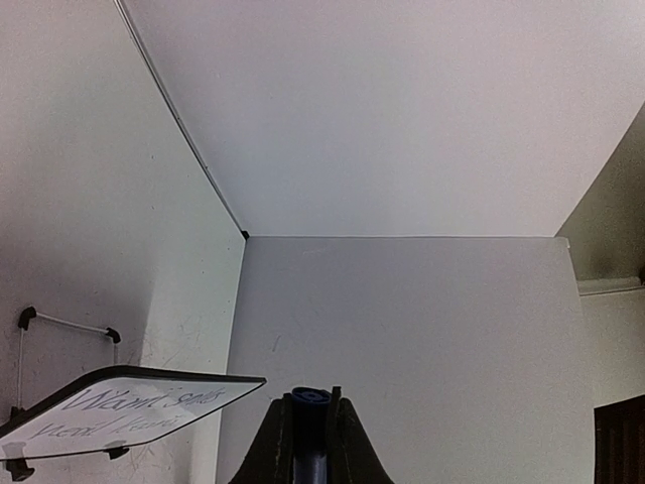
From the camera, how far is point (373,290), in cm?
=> ~88.2 centimetres
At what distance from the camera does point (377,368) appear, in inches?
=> ~30.7 inches
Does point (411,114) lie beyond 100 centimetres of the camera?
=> no
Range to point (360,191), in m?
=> ~0.772 metres
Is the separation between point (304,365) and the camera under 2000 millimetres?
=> yes
